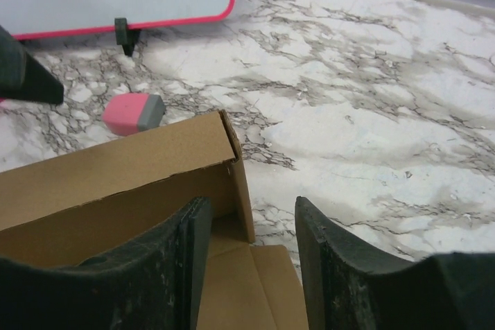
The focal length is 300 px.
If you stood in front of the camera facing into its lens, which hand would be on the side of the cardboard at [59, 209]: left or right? Right
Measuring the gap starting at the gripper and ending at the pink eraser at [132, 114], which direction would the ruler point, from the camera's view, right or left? Left
